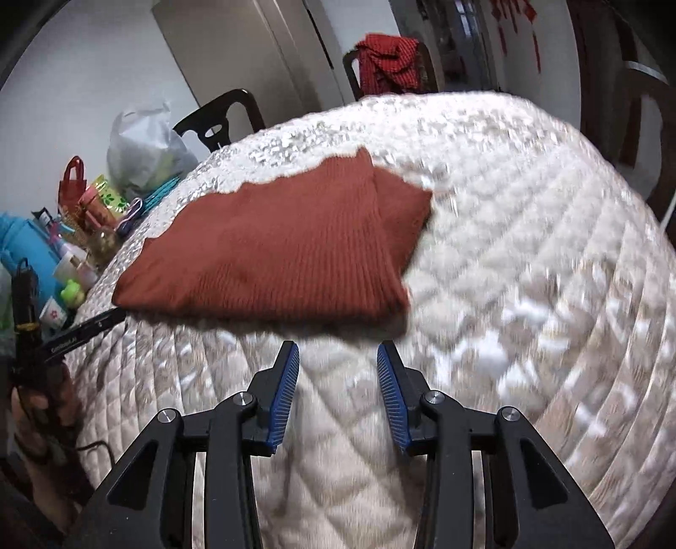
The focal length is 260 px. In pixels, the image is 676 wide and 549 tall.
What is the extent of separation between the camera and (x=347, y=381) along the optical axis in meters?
0.126

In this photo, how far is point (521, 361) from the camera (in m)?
0.099

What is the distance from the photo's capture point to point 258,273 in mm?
172

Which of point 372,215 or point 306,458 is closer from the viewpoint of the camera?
point 306,458

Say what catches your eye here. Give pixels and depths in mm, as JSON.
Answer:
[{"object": "rust-red ribbed knitted garment", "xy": [275, 254], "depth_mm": 182}]

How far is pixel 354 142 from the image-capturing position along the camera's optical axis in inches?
13.05

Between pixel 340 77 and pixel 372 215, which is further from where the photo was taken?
pixel 340 77

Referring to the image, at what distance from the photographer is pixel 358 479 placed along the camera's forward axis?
0.091m

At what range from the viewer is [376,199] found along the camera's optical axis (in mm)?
193

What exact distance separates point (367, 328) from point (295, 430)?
0.068 m

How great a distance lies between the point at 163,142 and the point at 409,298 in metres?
0.962

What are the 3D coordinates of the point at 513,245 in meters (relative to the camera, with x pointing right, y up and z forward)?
(0.119, 0.025, 0.143)

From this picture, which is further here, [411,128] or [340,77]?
[340,77]

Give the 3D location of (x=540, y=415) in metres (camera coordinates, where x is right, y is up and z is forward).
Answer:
(0.093, -0.060, 0.079)

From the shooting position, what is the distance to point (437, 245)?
0.165m

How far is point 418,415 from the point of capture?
7.2cm

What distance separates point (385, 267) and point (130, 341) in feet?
0.881

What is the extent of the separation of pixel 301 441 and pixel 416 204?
6.63 inches
